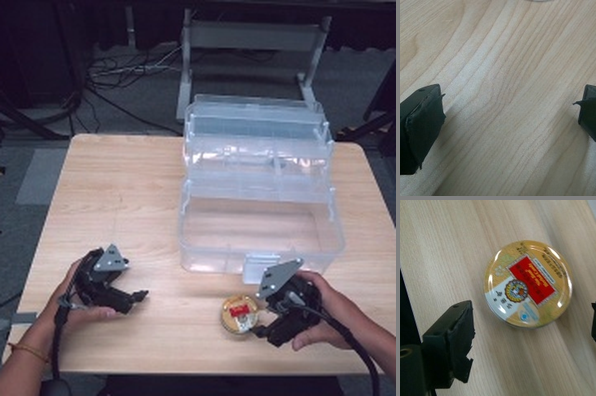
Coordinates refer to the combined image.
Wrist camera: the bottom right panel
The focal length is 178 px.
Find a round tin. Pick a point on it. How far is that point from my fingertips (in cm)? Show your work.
Where the fingertips would meet: pixel (532, 308), depth ≈ 11.2 cm
Round tin: pixel (528, 283), depth ≈ 13.6 cm
Forward = object depth − fingertip depth = 13.6 − 11.2 = 2.4 cm
Right of the fingertips ≈ -0.1 cm
Down from the fingertips ≈ -1.7 cm
Distance = √(forward² + right² + down²) = √(2.4² + (-0.1)² + (-1.7)²) = 2.9 cm
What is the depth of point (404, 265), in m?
0.160
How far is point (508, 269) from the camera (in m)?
0.138
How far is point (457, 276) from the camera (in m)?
0.160
